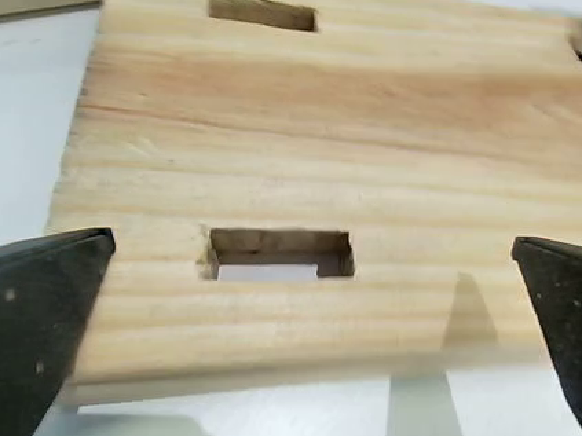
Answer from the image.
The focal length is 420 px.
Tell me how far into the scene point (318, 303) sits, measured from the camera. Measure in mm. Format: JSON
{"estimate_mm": 105}

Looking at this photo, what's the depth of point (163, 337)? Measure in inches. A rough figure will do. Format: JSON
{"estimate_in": 4}

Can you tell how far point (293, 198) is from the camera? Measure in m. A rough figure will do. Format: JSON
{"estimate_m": 0.12}

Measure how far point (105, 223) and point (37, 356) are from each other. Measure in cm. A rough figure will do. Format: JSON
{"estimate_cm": 4}

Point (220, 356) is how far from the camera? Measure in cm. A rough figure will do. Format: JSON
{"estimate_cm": 10}

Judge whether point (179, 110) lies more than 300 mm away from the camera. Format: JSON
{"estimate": false}

